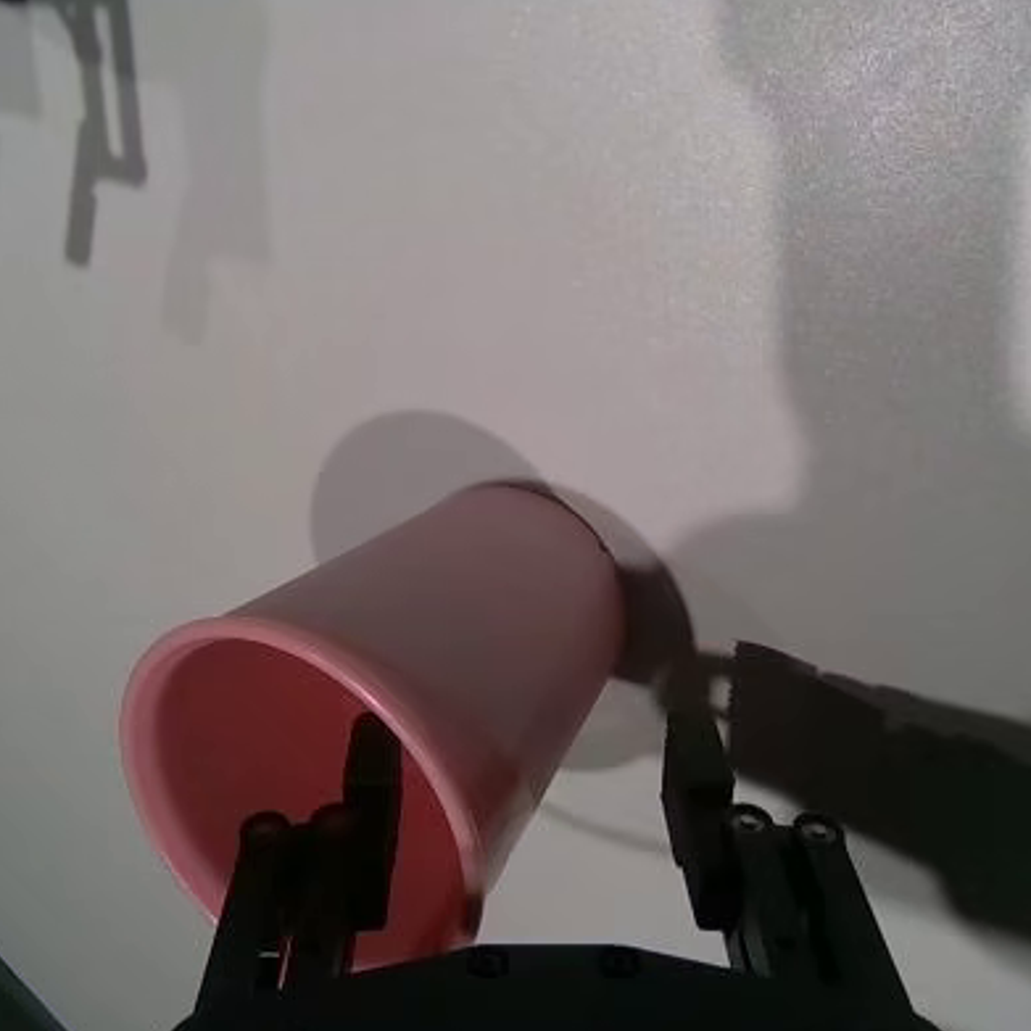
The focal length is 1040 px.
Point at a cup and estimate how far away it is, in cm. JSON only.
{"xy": [439, 660], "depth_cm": 15.1}
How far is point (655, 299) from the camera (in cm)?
18.9
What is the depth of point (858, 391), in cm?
17.7
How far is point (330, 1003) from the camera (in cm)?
10.4
